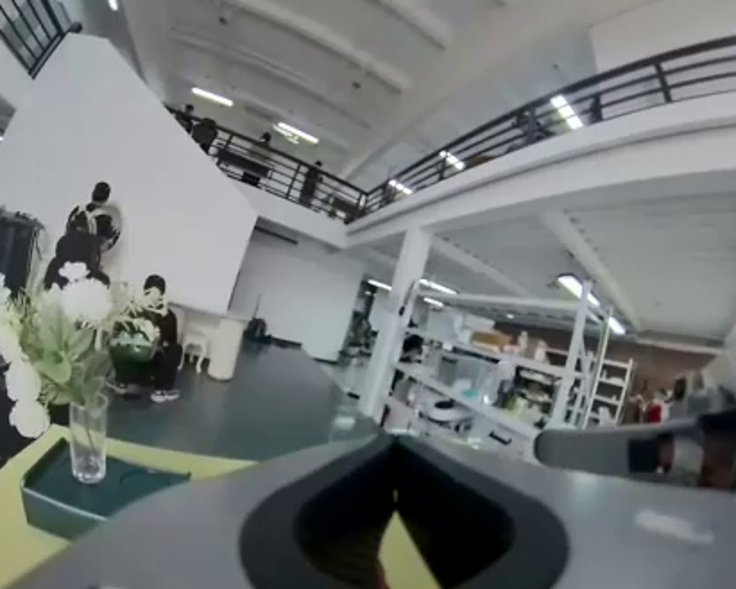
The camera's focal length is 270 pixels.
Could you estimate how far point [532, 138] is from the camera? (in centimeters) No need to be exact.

About 213 cm.

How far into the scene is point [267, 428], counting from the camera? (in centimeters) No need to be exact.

Looks like 205 cm.

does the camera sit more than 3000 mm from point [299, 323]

yep

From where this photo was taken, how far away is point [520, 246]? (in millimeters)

Roughly 3303 mm from the viewpoint.

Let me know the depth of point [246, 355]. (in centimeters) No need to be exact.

406 cm or so.

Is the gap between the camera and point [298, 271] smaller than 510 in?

yep

